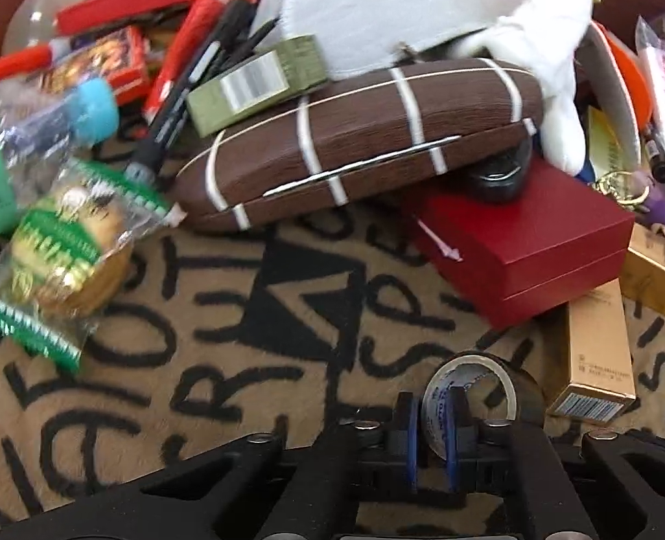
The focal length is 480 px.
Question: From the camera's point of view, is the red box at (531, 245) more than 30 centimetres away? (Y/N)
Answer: N

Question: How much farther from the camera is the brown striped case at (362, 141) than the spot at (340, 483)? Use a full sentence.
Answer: The brown striped case at (362, 141) is more remote from the camera than the spot at (340, 483) by 9.3 centimetres.

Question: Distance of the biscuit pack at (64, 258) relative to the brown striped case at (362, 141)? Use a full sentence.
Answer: The distance separating the brown striped case at (362, 141) and the biscuit pack at (64, 258) is roughly 11.7 centimetres.

